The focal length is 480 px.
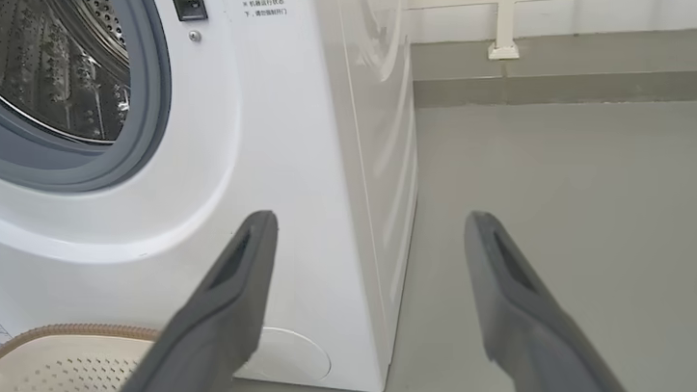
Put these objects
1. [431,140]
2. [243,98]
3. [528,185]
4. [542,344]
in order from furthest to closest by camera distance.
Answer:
[431,140]
[528,185]
[243,98]
[542,344]

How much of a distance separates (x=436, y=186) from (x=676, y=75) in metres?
0.560

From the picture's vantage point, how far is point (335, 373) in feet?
1.775

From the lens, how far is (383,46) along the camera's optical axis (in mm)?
483

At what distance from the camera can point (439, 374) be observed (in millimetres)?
583

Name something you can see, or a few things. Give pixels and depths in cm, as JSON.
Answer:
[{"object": "washing machine", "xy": [308, 121], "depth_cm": 33.8}]

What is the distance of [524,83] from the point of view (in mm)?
1014

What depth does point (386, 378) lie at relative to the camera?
55.7 cm

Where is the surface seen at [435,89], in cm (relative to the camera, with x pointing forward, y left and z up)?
(106.7, -19.7, 24.3)

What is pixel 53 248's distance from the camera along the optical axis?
51.5 cm

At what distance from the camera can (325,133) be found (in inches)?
13.45

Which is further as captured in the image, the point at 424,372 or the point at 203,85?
the point at 424,372

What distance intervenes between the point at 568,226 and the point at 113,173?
2.078 ft

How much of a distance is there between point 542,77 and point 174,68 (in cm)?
86.0

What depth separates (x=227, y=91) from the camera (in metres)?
0.356

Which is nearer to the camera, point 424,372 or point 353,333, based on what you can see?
point 353,333

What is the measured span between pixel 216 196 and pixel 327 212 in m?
0.098

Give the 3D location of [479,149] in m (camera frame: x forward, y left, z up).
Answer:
(0.936, -0.258, 0.091)
